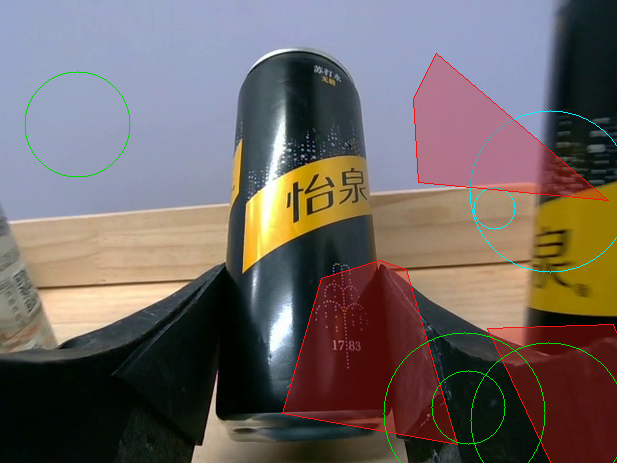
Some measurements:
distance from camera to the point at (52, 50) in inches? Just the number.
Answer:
14.3
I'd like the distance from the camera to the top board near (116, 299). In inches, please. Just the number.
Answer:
10.2
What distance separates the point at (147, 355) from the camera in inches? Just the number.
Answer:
3.2
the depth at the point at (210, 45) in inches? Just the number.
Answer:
14.3
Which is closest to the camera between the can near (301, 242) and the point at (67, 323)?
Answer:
can near (301, 242)
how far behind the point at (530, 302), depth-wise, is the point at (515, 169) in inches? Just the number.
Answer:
11.2
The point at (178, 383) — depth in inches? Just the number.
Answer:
3.8
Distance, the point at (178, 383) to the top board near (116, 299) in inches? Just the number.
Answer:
7.5
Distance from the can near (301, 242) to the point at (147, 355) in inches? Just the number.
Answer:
2.2
